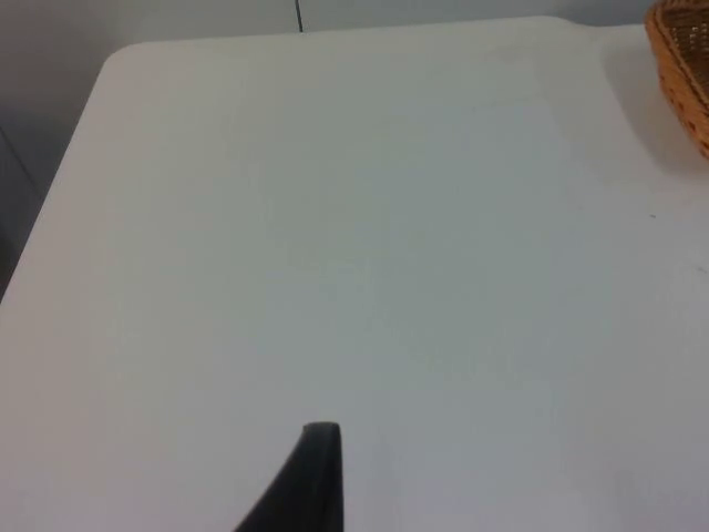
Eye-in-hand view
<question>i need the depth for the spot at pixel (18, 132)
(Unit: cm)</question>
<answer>85.2</answer>
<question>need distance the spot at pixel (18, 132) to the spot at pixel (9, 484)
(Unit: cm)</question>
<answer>58.7</answer>
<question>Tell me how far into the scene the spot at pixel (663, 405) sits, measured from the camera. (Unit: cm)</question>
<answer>41.7</answer>
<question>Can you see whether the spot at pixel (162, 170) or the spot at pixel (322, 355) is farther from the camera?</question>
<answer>spot at pixel (162, 170)</answer>
